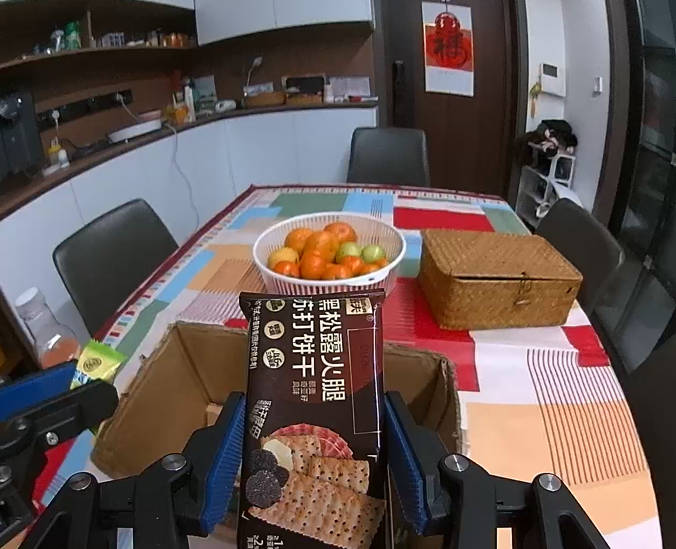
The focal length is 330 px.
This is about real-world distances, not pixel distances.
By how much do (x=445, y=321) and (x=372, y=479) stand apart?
40.4cm

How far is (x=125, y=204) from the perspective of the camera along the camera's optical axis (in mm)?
823

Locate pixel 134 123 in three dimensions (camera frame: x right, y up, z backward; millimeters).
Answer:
(-1123, 901, -1496)

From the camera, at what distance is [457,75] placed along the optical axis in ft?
6.090

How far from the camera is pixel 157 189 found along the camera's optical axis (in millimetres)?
1274

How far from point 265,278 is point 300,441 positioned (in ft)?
1.379

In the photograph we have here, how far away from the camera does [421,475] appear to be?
71mm

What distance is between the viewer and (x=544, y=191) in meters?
1.755

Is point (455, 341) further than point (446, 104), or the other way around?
point (446, 104)

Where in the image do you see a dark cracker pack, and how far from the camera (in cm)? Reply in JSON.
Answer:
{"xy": [314, 423], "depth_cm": 10.4}

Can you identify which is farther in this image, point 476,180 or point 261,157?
point 476,180

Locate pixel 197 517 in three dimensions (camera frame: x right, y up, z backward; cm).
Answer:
(-3.1, -5.4, -5.5)

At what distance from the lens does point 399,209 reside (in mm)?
899

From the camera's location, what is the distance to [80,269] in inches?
25.98

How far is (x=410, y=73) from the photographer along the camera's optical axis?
1.909 m

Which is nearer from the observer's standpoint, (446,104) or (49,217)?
(49,217)

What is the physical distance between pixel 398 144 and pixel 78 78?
5.384ft

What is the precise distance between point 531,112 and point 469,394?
7.015ft
